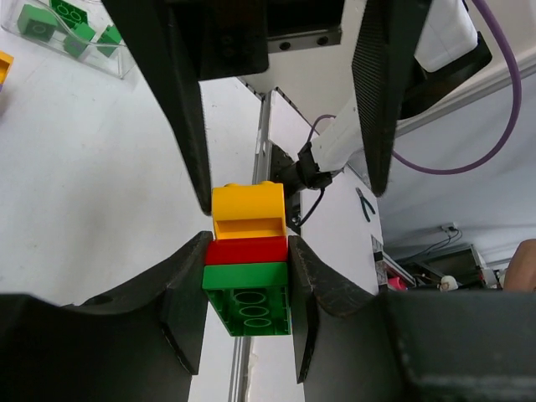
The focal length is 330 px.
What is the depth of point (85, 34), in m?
0.44
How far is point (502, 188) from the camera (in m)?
2.03
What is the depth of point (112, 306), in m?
0.07
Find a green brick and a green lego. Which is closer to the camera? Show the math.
Green brick: pixel (73, 45), depth ≈ 43.8 cm
Green lego: pixel (248, 316), depth ≈ 14.9 cm
Depths: 14.9 < 43.8
Closer: green lego
